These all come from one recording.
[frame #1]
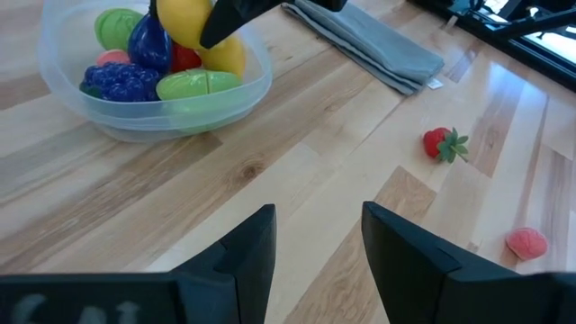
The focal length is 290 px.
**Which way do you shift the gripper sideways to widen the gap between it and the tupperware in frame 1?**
right

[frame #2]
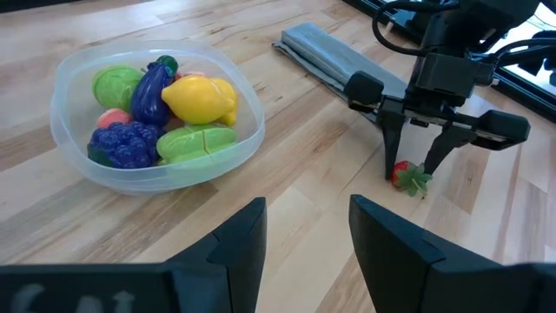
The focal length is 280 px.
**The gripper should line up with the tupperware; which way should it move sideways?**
left

